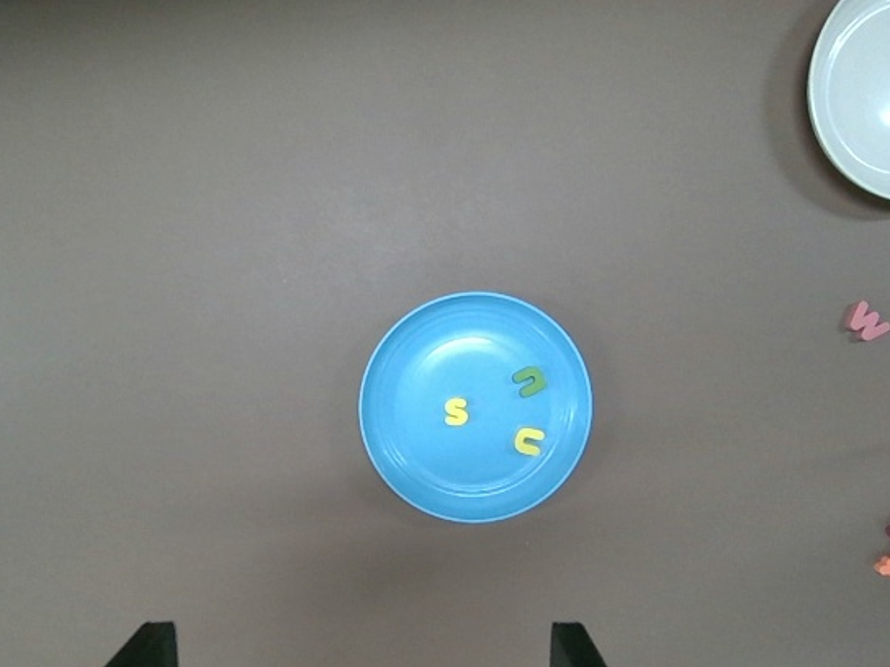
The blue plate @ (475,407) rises 2.0 centimetres from the work surface.
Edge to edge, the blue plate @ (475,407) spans 19.7 centimetres.
